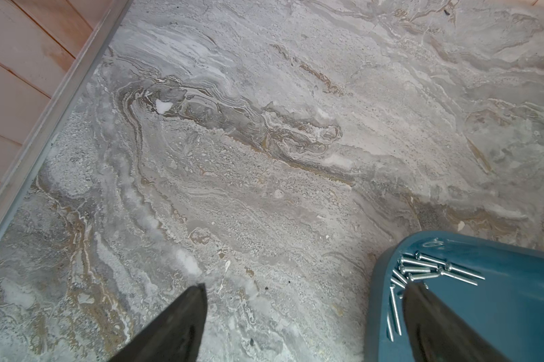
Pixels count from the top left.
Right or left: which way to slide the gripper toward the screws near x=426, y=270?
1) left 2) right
2
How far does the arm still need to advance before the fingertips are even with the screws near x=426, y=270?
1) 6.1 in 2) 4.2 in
2
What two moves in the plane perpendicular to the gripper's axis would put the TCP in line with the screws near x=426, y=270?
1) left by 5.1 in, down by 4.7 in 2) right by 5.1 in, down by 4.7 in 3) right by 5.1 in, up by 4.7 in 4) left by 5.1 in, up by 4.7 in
2
